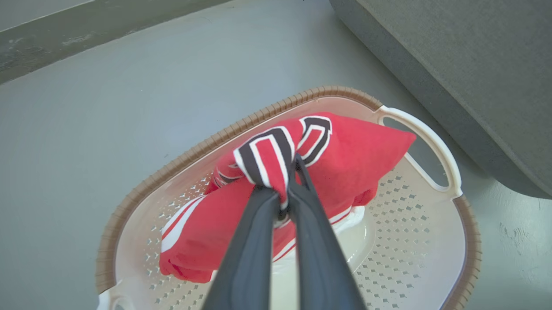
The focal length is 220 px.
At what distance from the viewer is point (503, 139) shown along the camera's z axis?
24.3cm

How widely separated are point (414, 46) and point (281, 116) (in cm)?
21.8

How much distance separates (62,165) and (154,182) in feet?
0.72

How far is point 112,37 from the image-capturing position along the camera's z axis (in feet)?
1.16

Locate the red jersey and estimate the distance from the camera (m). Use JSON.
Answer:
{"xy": [360, 149], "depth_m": 0.104}

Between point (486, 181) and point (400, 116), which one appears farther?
point (486, 181)

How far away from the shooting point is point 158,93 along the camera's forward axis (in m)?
0.34

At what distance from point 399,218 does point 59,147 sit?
1.464 ft

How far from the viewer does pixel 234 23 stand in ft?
1.36

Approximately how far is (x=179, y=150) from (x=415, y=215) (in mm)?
306

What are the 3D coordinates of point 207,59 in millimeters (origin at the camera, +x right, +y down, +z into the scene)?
(-121, -170, 375)

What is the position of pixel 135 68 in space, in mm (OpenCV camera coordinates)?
(-232, -142, 345)

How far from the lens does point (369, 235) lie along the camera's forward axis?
0.951 ft

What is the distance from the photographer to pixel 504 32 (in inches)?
7.72

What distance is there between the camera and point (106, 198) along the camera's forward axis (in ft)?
0.90

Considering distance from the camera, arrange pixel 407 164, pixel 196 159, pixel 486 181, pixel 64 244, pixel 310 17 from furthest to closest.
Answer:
pixel 310 17 > pixel 486 181 > pixel 64 244 > pixel 407 164 > pixel 196 159

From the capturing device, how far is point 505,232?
354mm

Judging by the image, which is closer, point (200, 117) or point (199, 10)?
point (200, 117)
